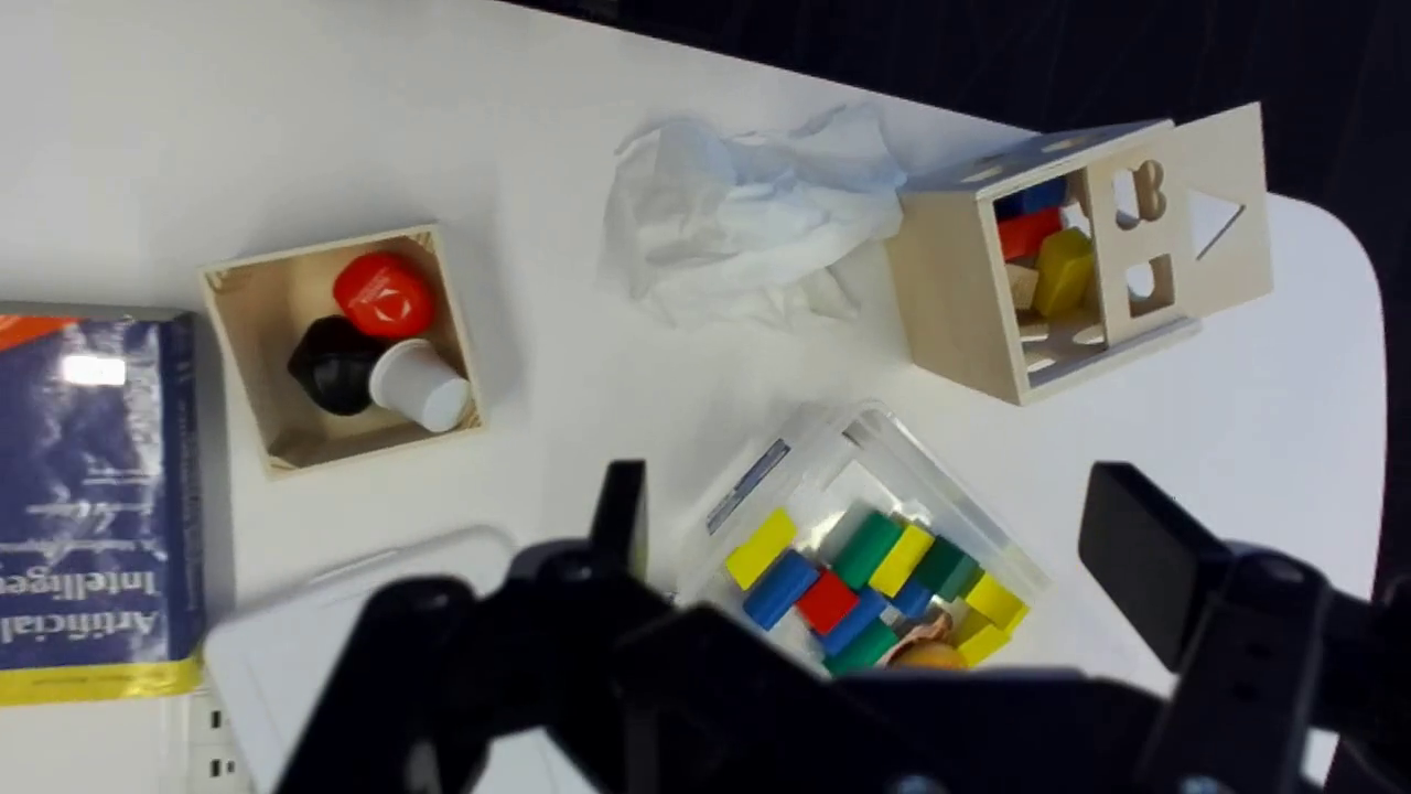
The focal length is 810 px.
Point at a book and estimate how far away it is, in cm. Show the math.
Position in the image: (88, 440)
Edge pixels: (103, 315), (103, 698)
Apparent span = 698 - 315 = 383 px
Physical span ≈ 23.1 cm
Depth = focal length * physical span / apparent span = 810 * 23.1 / 383 = 48.9 cm
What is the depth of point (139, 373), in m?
0.470
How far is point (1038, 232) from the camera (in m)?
0.591
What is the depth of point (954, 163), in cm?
60.4
